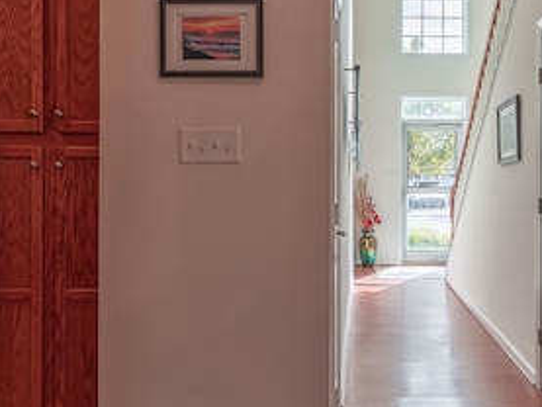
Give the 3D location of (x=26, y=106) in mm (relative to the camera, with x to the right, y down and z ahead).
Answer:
(-910, -373, 2578)

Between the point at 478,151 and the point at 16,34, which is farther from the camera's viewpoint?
the point at 478,151

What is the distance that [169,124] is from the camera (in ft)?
7.68

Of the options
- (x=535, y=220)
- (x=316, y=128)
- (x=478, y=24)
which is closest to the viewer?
(x=316, y=128)

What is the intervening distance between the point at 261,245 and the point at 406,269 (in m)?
6.19

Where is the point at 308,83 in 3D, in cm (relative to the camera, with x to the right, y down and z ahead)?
(14, -43, 226)

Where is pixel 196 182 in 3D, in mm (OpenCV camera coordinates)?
(-253, -76, 2332)

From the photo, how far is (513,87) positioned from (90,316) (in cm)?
289

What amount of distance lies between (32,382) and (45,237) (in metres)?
0.56

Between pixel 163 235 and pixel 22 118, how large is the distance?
29.4 inches

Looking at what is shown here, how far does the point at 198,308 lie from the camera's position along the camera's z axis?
7.70 feet

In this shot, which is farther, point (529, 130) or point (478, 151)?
point (478, 151)

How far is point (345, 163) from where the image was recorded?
4.89 m

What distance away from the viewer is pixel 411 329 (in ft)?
15.7

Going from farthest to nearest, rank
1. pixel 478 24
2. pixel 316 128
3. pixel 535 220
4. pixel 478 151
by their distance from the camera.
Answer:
pixel 478 24, pixel 478 151, pixel 535 220, pixel 316 128

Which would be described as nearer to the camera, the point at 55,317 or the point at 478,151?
the point at 55,317

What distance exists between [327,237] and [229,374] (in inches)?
23.9

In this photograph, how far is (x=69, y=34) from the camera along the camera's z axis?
8.31ft

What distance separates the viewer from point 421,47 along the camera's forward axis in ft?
28.2

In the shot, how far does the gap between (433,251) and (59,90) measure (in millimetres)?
6874

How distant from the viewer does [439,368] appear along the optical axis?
3768 mm

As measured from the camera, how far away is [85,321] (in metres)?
2.58

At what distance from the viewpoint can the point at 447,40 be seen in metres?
8.57
